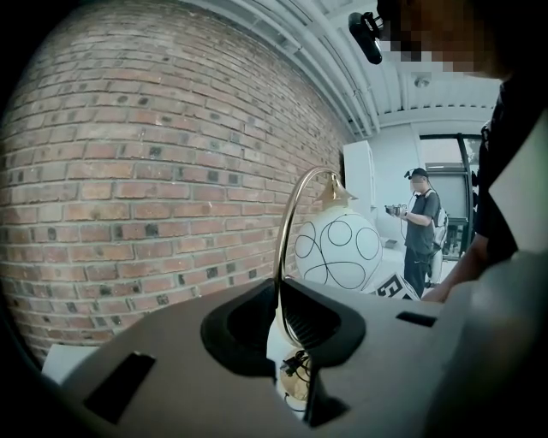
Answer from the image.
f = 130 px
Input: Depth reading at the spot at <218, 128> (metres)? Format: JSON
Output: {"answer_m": 0.414}
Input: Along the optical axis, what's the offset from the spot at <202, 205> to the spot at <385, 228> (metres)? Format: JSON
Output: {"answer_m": 1.238}
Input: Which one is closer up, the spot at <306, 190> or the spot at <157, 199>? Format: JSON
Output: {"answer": "spot at <157, 199>"}
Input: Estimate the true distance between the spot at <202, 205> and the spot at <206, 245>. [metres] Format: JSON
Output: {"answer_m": 0.142}
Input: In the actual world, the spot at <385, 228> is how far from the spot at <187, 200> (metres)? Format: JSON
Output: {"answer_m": 2.370}
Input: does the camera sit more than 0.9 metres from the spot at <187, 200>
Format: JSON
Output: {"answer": false}
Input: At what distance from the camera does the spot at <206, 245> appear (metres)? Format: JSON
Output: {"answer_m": 0.419}
